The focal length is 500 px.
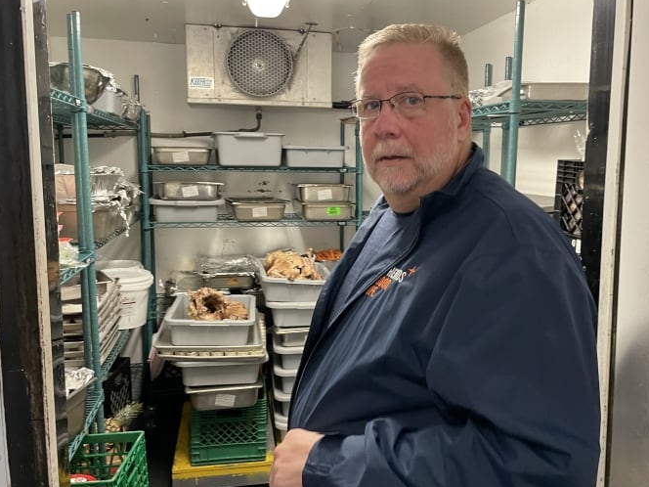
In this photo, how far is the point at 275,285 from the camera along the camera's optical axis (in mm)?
2718

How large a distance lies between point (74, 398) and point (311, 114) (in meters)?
2.44

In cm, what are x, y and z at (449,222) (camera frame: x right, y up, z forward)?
(21, 4, 85)

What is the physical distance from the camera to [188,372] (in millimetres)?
2424

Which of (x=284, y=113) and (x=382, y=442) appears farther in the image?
(x=284, y=113)

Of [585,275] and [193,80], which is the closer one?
[585,275]

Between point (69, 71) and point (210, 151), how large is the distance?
1.23 metres

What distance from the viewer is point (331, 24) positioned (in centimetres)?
275

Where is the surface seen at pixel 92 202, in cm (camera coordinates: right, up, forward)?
(-97, 17, 215)

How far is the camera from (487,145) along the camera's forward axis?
9.54ft

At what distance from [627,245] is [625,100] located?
0.79ft

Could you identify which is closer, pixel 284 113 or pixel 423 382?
pixel 423 382

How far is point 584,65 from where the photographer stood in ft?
6.67

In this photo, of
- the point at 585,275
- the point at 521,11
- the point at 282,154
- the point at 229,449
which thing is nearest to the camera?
the point at 585,275

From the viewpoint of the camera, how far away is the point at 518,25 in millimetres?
1779

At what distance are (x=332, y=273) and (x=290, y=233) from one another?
2.39 m

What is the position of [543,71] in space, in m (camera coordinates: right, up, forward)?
(1.04, 0.81, 2.30)

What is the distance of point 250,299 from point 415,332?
2.11 m

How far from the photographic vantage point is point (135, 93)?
10.6 ft

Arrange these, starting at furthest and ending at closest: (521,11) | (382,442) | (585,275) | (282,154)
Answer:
(282,154) > (521,11) > (585,275) > (382,442)

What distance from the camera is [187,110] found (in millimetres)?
3346

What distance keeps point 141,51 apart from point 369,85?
2.72 m

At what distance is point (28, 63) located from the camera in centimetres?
73
